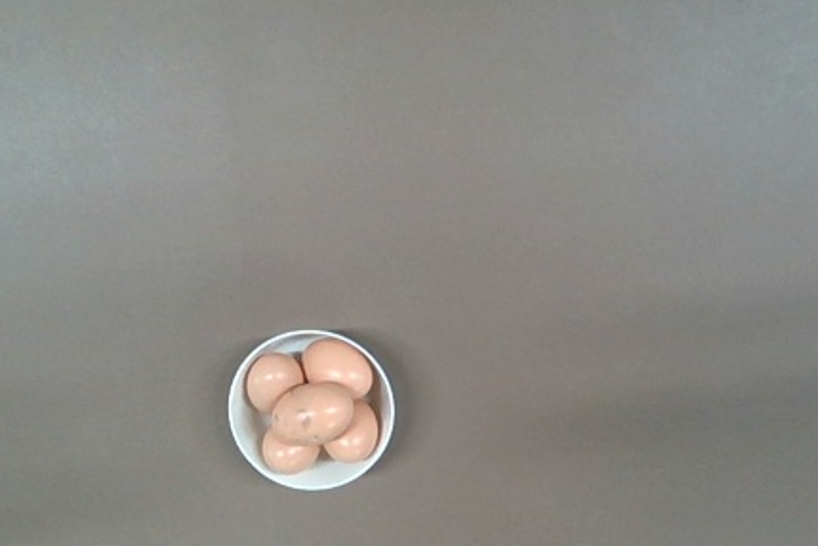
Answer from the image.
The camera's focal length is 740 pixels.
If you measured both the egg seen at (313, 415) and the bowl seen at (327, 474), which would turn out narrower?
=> egg
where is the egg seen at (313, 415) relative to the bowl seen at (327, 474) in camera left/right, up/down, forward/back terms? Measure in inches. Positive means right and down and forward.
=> (-0.1, -2.0, -2.0)
